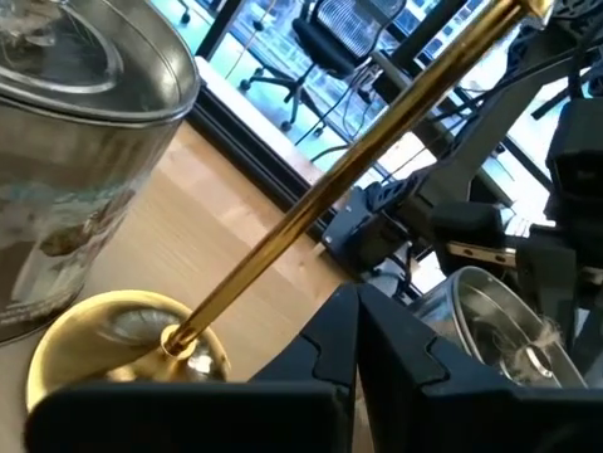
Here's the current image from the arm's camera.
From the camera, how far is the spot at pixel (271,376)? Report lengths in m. 0.060 m.
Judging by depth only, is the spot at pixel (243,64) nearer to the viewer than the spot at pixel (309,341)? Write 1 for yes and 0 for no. 0
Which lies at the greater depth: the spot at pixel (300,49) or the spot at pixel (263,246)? The spot at pixel (300,49).
